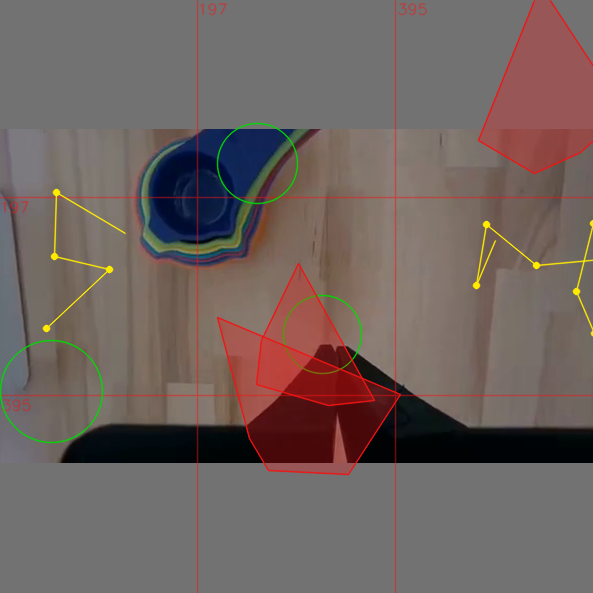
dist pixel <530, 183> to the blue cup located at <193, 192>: 253 mm
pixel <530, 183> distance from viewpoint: 256 mm
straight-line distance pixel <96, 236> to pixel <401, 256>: 250 mm
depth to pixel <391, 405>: 66 mm
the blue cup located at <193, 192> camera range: 216 mm
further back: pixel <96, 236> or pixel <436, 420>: pixel <96, 236>
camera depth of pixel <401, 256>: 268 mm
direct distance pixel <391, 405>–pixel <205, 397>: 254 mm
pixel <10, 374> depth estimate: 286 mm
